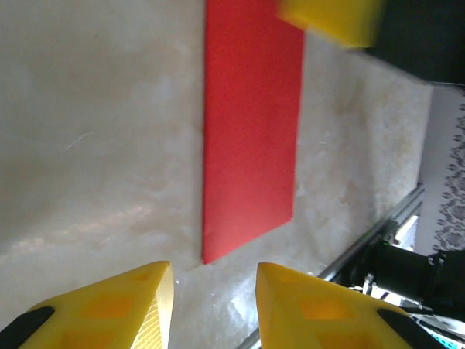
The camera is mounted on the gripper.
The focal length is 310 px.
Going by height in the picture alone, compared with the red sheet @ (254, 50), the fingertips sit lower.
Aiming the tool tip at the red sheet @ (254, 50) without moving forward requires 2.3 cm right and 5.5 cm up.
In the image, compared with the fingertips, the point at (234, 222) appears higher.
